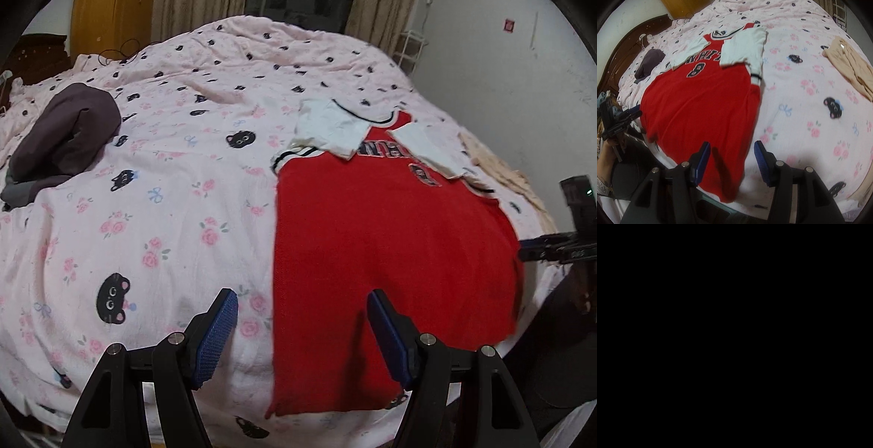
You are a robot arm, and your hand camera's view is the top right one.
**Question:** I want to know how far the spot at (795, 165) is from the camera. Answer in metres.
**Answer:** Somewhere near 0.097 metres.

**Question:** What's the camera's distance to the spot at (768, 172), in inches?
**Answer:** It's 2.7 inches away.

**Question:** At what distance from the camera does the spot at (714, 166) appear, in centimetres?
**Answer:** I'd say 13.5 centimetres.

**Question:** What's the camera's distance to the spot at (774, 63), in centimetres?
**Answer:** Its depth is about 16.3 centimetres.

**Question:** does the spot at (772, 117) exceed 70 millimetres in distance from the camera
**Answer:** Yep

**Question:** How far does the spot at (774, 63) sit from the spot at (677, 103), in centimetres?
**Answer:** I get 18.9 centimetres.

